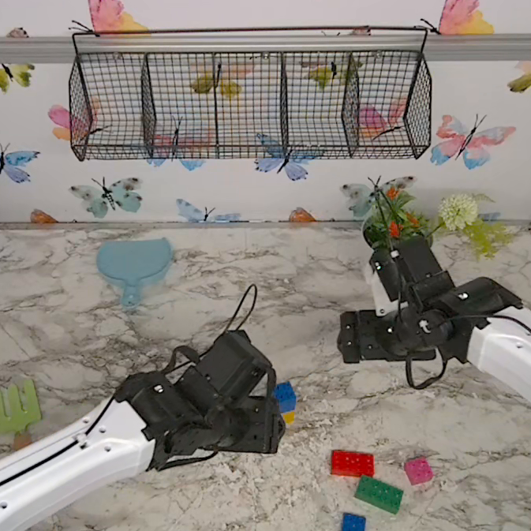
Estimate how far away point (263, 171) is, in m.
1.172
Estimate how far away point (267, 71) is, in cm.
96.4
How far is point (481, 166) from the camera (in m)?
1.173
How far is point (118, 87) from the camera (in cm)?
98.7
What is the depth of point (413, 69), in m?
0.957
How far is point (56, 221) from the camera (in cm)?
128.5
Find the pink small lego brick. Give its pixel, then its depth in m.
(419, 470), 0.886 m
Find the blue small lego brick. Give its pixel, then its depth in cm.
(353, 528), 83.7 cm
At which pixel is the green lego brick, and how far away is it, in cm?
(385, 497), 86.4 cm
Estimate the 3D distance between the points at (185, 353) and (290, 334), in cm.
44.1
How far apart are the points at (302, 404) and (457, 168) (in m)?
0.565
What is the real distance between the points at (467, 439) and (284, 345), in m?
0.331
